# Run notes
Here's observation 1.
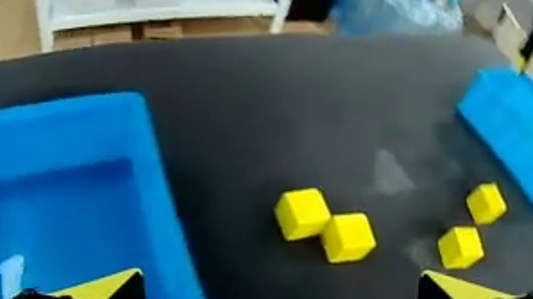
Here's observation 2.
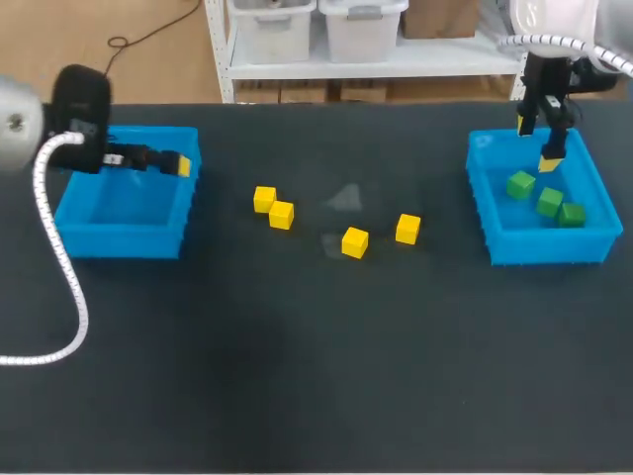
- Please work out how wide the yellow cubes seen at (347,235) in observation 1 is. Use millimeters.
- 44 millimetres
